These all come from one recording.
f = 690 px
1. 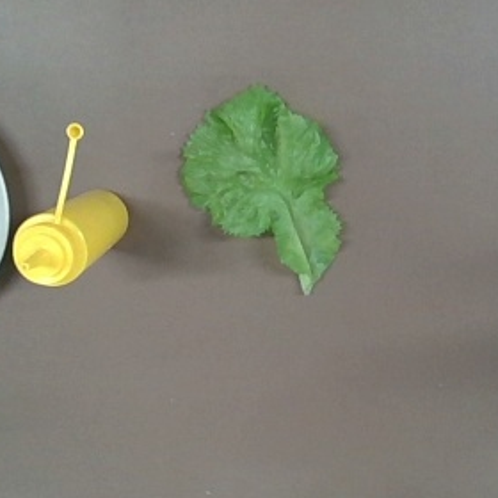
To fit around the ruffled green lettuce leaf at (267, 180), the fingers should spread 14 centimetres.
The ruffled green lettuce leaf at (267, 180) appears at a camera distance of 55 centimetres.
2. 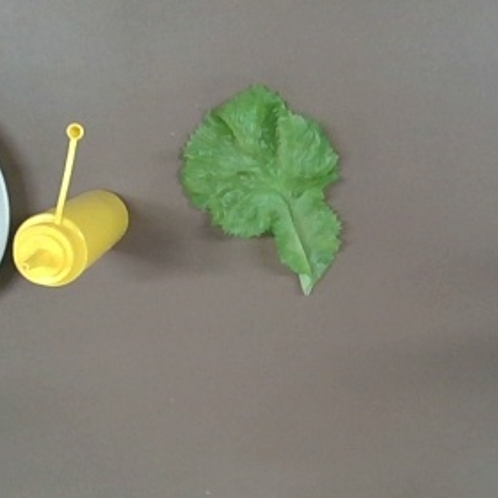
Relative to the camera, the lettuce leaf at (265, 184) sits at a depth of 55 centimetres.
